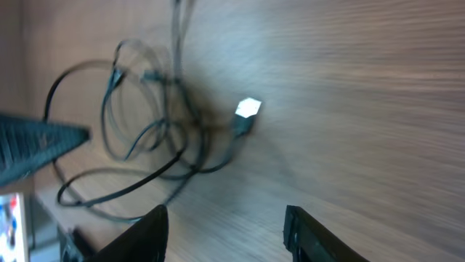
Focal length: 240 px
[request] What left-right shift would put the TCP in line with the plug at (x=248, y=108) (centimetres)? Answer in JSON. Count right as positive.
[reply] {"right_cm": 1.5}
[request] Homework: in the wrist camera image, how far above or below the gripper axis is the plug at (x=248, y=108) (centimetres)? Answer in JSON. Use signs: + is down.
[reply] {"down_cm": -0.3}
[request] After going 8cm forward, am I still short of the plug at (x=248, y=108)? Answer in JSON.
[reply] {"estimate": true}
